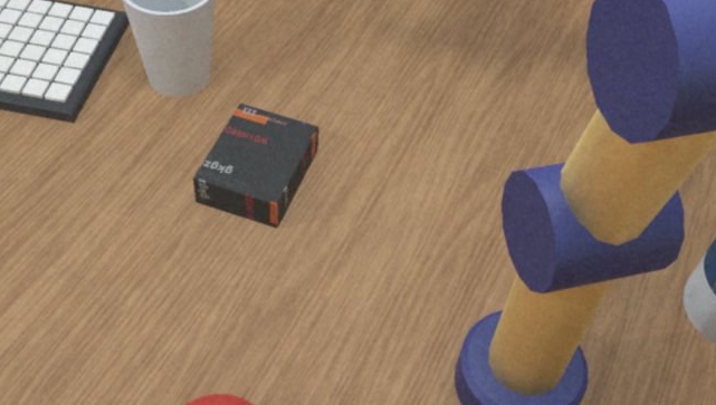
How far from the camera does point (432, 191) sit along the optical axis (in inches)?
26.64

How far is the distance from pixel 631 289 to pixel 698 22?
0.38 metres

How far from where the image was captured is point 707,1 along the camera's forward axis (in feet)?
0.94

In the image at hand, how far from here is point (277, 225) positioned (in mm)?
640

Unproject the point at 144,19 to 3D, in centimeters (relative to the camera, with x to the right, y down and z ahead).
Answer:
(-16.0, -13.8, 64.9)

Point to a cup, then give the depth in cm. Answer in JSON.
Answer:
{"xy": [173, 34], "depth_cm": 65.9}

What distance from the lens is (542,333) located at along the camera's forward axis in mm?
478

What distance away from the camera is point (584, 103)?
750mm

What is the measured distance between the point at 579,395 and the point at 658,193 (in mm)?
213

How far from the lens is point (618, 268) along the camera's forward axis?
1.361ft

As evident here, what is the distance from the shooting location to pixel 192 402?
1.630 feet

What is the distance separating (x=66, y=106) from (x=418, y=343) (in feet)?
1.11

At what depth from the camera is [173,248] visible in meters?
0.63

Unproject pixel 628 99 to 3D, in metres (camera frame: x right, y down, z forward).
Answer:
(0.099, -0.038, 0.316)

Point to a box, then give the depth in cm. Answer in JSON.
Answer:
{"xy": [256, 165], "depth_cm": 64.2}
